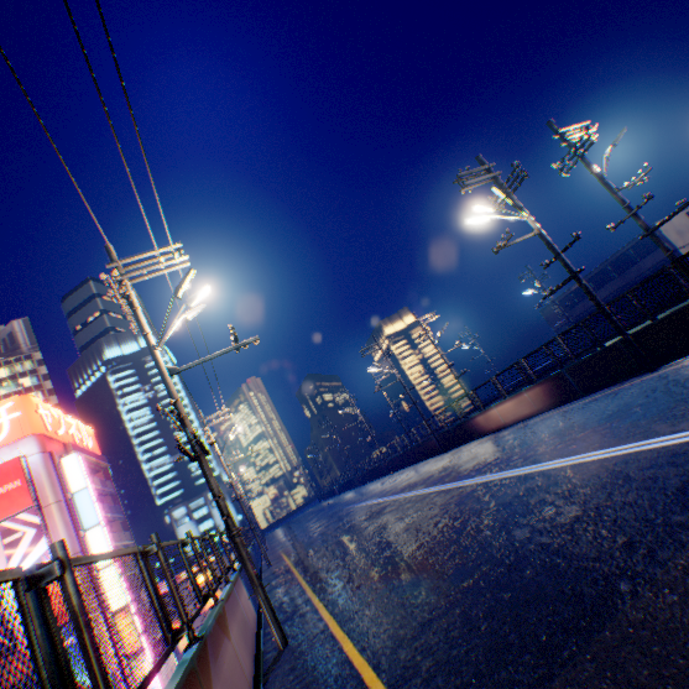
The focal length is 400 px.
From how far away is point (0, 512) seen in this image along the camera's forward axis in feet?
101

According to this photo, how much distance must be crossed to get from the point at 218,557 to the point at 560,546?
24.0 feet

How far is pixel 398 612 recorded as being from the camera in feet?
19.2

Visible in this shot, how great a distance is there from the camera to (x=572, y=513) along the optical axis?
573cm

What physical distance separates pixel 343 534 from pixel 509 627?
46.7 feet

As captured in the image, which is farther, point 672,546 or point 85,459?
point 85,459

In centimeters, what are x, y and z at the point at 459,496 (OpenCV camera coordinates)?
(328, 434, 1118)

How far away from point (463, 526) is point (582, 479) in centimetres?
258

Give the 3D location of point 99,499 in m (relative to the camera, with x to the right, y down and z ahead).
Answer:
(-27.70, 17.56, 44.74)

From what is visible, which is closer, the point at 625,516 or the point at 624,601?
the point at 624,601

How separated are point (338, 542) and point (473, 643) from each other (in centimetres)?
1283

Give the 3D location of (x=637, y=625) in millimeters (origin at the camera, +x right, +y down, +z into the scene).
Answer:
(2296, 2199, 3050)

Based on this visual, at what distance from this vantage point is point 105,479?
148ft

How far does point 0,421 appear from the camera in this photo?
34008 mm

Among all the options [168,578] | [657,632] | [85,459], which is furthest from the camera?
[85,459]

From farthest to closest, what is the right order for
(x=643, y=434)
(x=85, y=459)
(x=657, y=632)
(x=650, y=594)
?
(x=85, y=459)
(x=643, y=434)
(x=650, y=594)
(x=657, y=632)

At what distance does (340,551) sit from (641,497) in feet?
35.4

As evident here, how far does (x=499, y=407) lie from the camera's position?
21.0 meters

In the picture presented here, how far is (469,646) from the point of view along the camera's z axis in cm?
404

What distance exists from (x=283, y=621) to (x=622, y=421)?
905cm

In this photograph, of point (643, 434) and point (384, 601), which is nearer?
point (384, 601)

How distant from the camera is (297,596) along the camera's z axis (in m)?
10.6

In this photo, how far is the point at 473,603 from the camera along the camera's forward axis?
4861 mm
